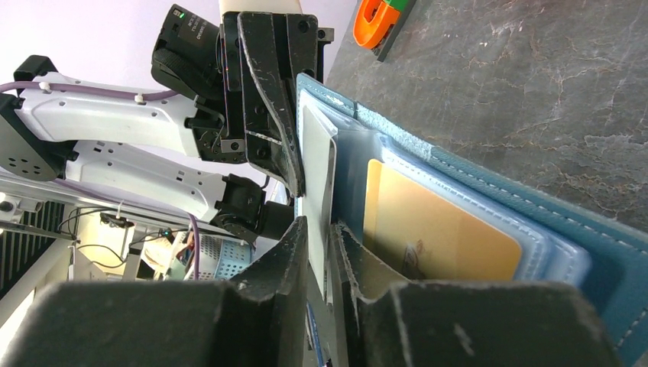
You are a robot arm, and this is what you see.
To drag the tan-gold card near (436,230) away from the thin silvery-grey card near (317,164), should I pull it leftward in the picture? No
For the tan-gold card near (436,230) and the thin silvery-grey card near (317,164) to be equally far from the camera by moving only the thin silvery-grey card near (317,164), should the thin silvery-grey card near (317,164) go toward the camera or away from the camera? Toward the camera
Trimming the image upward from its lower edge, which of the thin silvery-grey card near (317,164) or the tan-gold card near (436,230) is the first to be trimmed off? The tan-gold card
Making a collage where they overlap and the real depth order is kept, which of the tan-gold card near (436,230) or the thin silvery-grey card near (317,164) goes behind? The thin silvery-grey card
